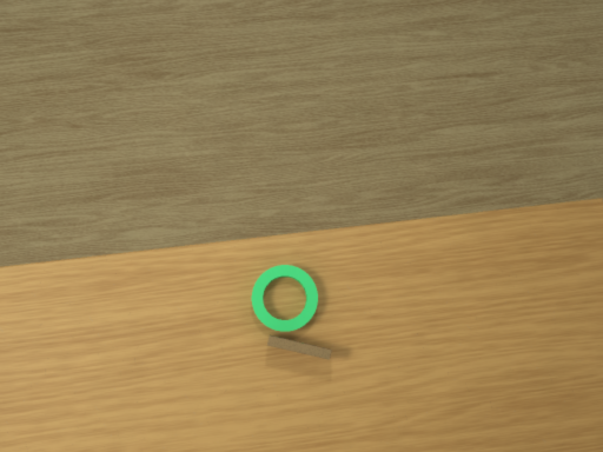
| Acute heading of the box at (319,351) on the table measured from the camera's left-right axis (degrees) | 13 degrees |
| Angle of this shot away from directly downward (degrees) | 10 degrees |
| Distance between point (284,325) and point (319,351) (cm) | 8 cm |
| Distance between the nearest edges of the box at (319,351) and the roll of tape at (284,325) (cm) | 1 cm |
